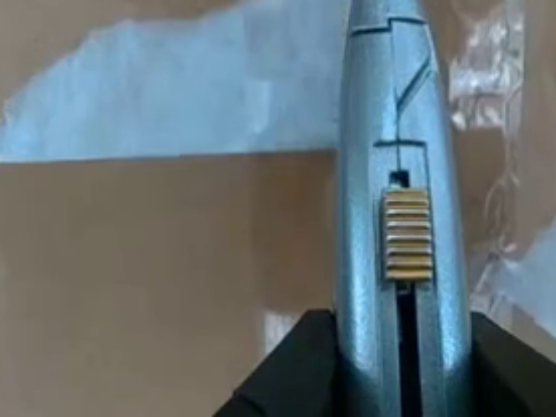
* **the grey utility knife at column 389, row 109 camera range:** 93 millimeters.
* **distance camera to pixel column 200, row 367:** 138 millimeters.
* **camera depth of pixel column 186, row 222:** 130 millimeters.
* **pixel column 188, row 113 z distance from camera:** 125 millimeters.
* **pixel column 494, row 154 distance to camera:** 120 millimeters.
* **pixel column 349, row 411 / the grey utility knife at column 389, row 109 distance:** 42 millimeters.
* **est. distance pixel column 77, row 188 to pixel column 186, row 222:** 22 millimeters.
